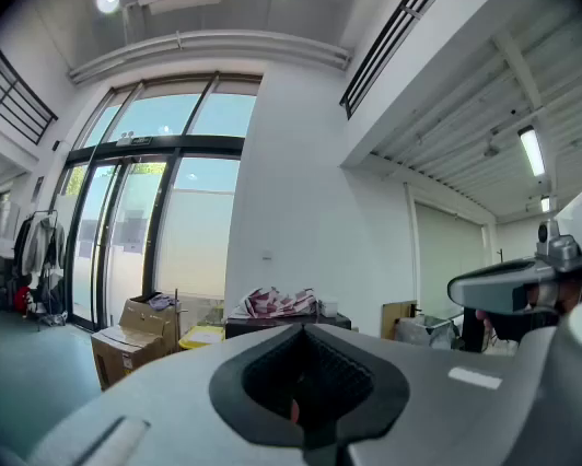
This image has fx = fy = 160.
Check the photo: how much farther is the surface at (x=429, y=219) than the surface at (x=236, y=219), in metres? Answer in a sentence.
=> The difference in camera distance, the surface at (x=429, y=219) minus the surface at (x=236, y=219), is 0.54 metres.
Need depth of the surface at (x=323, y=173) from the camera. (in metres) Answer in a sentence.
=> Seen from the camera, the surface at (x=323, y=173) lies at a depth of 1.82 metres.
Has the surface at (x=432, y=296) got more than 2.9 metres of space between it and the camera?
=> nope
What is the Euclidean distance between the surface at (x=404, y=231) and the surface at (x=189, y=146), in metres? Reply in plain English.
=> Straight-line distance, the surface at (x=404, y=231) to the surface at (x=189, y=146): 2.99 metres.
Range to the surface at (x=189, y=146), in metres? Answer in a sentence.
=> The distance between the lens and the surface at (x=189, y=146) is 1.84 metres.
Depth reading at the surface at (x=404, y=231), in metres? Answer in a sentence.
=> Judging by eye, the surface at (x=404, y=231) is 1.90 metres from the camera.
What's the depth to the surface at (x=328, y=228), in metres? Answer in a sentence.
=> Relative to the camera, the surface at (x=328, y=228) sits at a depth of 1.68 metres.
